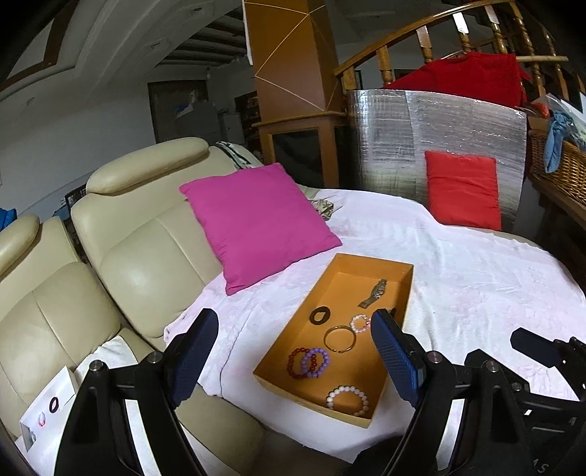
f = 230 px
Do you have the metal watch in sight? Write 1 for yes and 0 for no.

1

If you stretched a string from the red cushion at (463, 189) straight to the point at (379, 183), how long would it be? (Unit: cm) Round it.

48

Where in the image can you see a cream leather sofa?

(121, 256)

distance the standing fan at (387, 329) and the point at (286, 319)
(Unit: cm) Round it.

Standing fan not visible

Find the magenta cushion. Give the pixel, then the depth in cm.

(256, 220), 61 centimeters

